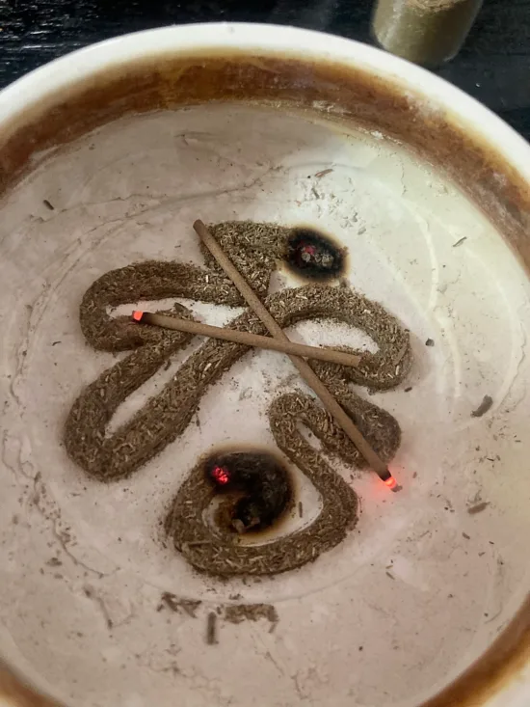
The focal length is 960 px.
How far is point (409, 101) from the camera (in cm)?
21.0
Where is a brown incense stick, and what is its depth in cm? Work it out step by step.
Location: (296, 360)
Edges: (196, 221), (396, 489)
Apparent span = √((396 − 196)² + (489 − 221)²) = 334 px
Actual span ≈ 7.6 cm
Depth = focal length × actual span / apparent span = 960 × 7.6 / 334 = 21.8 cm
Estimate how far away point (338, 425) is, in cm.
21.6
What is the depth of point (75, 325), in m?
0.220
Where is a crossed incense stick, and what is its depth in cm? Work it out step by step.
Location: (276, 344)
Edges: (195, 229), (399, 487)
Apparent span = √((399 − 195)² + (487 − 229)²) = 329 px
Actual span ≈ 7.5 cm
Depth = focal length × actual span / apparent span = 960 × 7.5 / 329 = 21.9 cm
